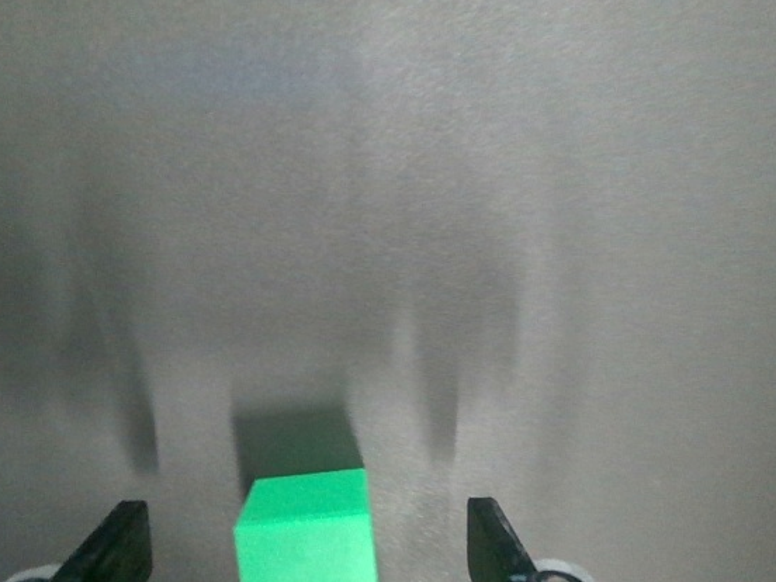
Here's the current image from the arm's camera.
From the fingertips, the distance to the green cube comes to 3 centimeters.
